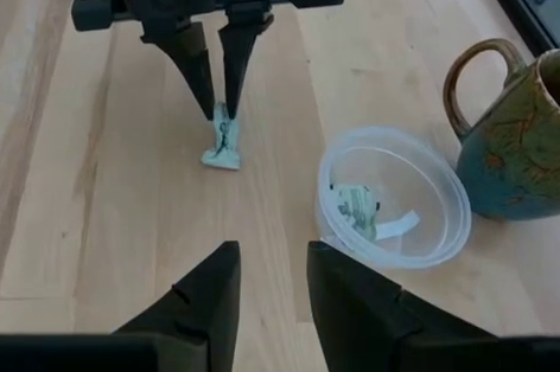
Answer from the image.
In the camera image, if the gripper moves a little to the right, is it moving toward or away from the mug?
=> toward
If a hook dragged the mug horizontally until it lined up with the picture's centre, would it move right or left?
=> left
